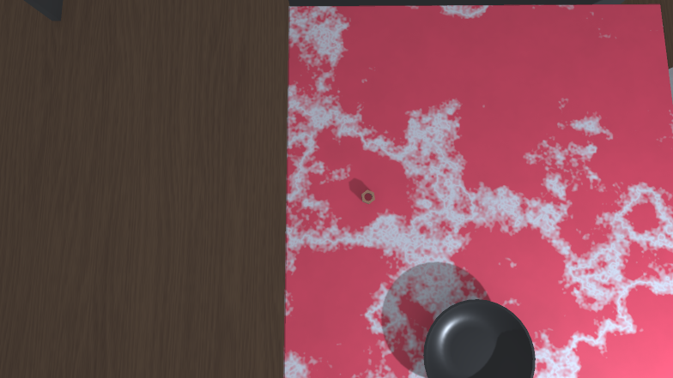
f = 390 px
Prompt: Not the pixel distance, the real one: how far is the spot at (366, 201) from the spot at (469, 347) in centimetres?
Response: approximately 22 cm

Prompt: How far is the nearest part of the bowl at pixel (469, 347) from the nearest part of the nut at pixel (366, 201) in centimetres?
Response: approximately 15 cm

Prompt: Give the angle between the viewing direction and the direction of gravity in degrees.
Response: approximately 6 degrees

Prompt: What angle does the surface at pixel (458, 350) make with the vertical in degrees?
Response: approximately 90 degrees

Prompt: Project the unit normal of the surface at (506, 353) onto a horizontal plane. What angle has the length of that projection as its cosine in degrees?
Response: approximately 70 degrees

